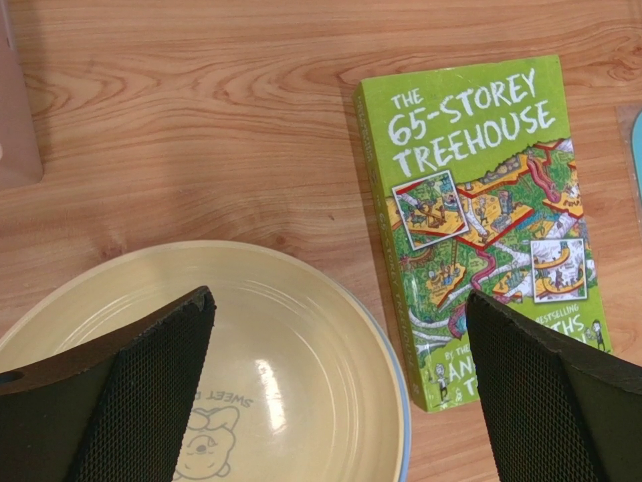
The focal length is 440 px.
Operator: Say whether the surface at [33, 368] sits closer to the lens than the surface at [311, 363] does.
Robot: Yes.
Operator: What's the distance to the surface at [0, 280] from the camera position? I need it in millimeters.
Robot: The depth is 231 mm.
Operator: Depth reading at the surface at [131, 136]? I need it in millimeters.
Robot: Roughly 248 mm from the viewpoint.
Operator: What's the distance to the surface at [312, 377] from the camera position? I need it in millimeters.
Robot: Roughly 249 mm from the viewpoint.
